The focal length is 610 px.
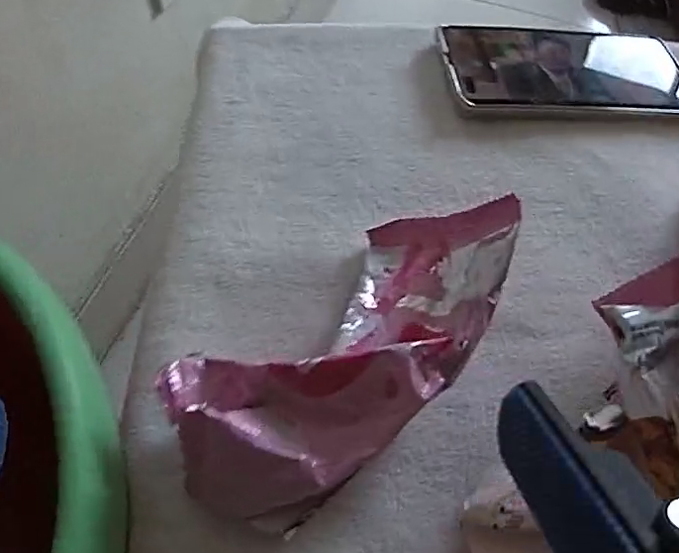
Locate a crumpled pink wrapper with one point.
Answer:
[339,380]

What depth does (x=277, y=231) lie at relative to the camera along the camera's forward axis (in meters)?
0.251

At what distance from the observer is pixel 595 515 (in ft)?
0.252

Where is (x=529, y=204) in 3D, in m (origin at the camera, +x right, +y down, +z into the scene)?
(0.086, -0.031, 0.265)

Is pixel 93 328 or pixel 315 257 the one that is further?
pixel 93 328

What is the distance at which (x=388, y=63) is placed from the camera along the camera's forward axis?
12.44 inches

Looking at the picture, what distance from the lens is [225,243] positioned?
246 millimetres

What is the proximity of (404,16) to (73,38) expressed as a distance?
2.488 feet

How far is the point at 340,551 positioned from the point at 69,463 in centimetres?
8.9

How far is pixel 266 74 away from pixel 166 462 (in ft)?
0.673

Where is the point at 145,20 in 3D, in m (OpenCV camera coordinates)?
(-0.212, -0.284, 0.610)

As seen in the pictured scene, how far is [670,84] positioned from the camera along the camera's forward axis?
309 mm

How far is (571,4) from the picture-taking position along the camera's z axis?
1175 mm

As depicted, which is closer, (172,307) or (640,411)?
(640,411)

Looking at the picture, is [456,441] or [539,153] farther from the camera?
[539,153]

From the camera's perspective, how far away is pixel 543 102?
0.965 feet

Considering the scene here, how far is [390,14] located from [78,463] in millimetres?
1111

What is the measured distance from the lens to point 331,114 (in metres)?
0.292
